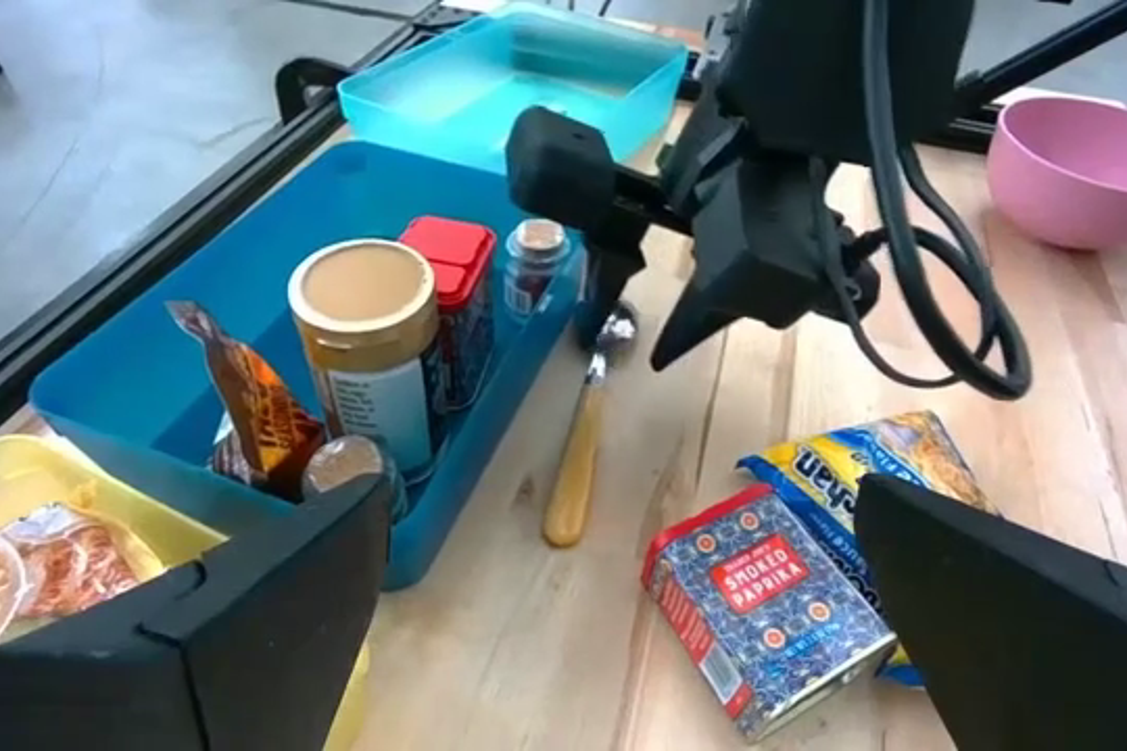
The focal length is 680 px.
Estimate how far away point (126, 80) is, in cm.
264.6
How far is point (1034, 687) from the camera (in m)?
0.072
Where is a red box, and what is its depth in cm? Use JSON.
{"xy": [769, 606], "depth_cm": 26.4}
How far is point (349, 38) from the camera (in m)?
2.999
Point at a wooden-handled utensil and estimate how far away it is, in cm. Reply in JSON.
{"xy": [574, 464], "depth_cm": 35.3}
